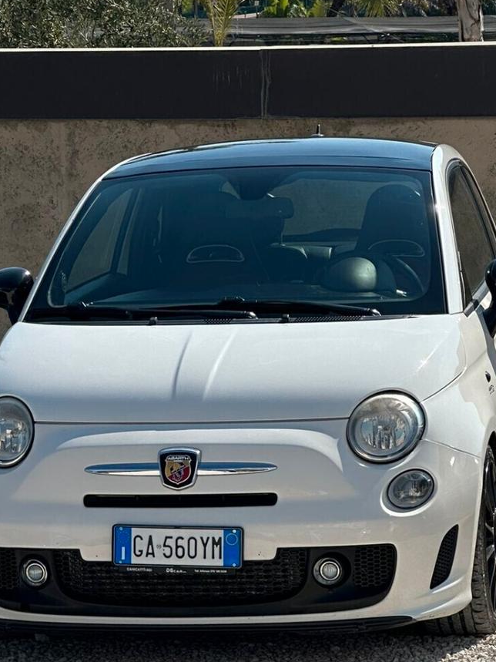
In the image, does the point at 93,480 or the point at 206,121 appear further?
the point at 206,121

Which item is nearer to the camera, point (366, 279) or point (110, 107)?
point (366, 279)

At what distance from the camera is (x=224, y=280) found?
6.18m

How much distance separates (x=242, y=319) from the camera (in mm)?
5917

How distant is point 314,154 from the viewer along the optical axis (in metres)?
6.73

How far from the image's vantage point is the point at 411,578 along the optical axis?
5307 mm

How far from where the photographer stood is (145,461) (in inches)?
207

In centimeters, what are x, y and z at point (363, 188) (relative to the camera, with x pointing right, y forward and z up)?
(43, 650, 53)

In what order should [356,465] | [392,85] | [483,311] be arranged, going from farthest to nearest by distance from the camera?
[392,85], [483,311], [356,465]

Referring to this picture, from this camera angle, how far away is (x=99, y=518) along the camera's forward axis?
5276 millimetres

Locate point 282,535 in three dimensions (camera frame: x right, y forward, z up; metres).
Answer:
(0.10, 5.21, -0.61)

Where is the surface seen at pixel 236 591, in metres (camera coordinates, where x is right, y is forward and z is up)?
(-0.03, 5.32, -0.80)

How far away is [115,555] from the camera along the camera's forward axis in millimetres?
5267

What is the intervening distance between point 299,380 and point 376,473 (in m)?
0.39

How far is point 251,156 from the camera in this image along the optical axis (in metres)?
6.78

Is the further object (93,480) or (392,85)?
(392,85)

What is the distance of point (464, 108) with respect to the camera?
906cm

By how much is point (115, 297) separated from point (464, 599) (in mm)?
1663

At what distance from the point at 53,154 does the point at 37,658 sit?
4365 mm

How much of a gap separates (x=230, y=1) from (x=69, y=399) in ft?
60.2

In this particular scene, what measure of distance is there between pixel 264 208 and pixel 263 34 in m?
29.6

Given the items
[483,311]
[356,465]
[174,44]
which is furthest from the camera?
[174,44]

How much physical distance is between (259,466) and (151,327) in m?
0.86
